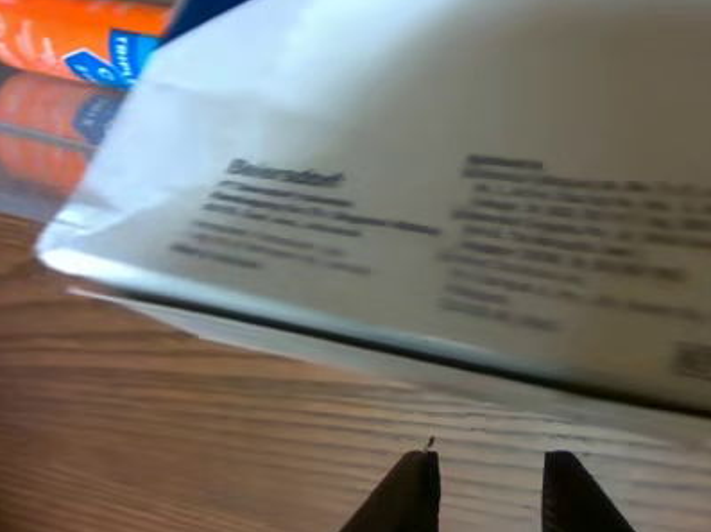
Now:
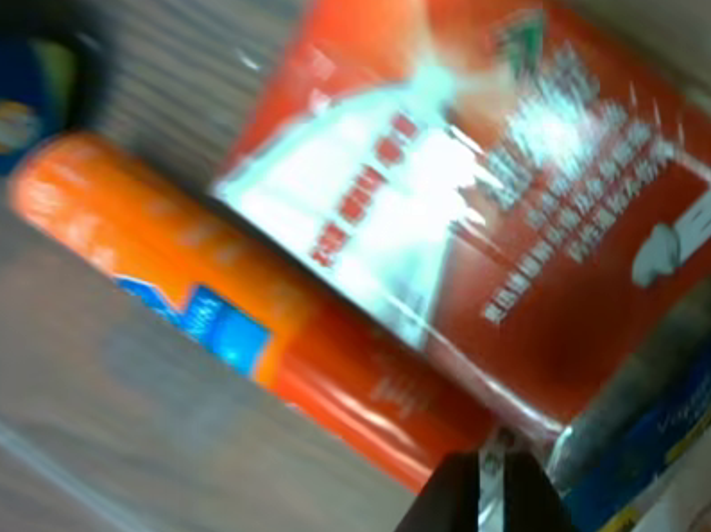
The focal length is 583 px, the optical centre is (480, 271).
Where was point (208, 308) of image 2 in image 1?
[122, 45]
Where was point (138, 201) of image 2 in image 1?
out of view
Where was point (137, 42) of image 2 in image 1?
out of view
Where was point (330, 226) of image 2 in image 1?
out of view
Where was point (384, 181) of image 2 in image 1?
out of view
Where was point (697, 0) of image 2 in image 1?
out of view
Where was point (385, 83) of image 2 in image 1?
out of view
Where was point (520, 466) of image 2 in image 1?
on the gripper
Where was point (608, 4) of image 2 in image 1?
out of view
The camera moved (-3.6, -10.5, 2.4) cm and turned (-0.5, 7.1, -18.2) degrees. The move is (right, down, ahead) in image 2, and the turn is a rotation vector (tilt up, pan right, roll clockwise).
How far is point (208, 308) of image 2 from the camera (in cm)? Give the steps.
Match in image 1: (122, 45)
Lens distortion: small
Without the rotation = (122, 45) rotated by (0.5, -7.1, 18.2) degrees = (114, -101)
Shift in y = -101 - 308 = -409 px
Pixels from centre = -101 - 271 = -372 px
Depth = (focal length * move down - pixels from centre * move ahead) / shift = (583 * (-10.5) - (-372) * 2.4) / (-409) = (-6121.5 - (-892.8)) / (-409) = -5228.7 / (-409) = 12.8 cm
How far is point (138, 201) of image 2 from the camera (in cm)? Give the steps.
Match in image 1: out of view, so can't triangulate
Estimated depth: about 13.0 cm
